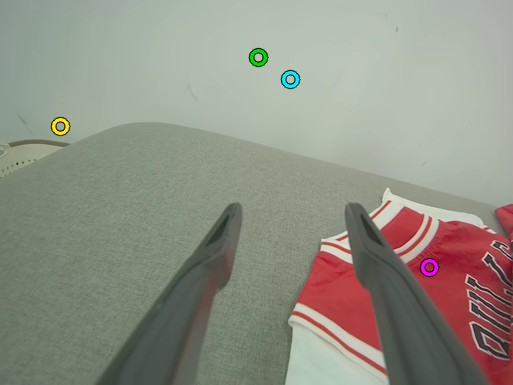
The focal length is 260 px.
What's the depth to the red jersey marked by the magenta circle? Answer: Estimated at 21.9 cm.
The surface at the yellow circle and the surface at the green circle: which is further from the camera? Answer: It's the surface at the yellow circle.
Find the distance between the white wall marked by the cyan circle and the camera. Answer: The camera is 53.7 cm from the white wall marked by the cyan circle.
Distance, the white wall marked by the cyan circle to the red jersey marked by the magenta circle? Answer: About 44.8 cm apart.
